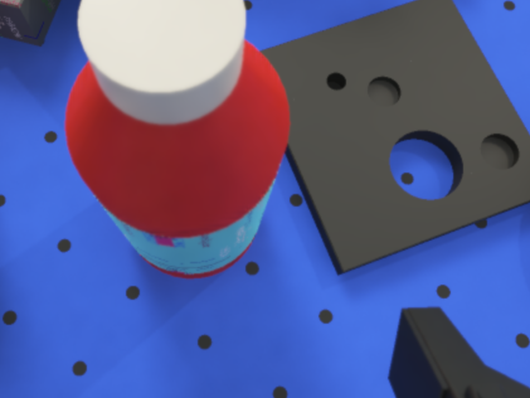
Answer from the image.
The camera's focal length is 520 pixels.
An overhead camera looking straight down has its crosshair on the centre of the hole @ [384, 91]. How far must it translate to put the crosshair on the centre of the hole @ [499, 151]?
~0.055 metres
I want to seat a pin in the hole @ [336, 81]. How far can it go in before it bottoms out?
~0.008 metres
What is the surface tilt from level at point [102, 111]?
~60 degrees
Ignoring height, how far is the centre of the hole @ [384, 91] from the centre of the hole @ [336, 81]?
~0.021 metres
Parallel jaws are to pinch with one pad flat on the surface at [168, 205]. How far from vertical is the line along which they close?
~60 degrees
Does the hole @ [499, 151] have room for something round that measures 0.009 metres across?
yes
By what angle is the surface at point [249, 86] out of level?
~60 degrees
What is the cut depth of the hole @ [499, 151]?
~0.004 metres
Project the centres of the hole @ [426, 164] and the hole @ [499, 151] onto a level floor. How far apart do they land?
~0.033 metres
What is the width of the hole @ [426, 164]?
~0.031 metres
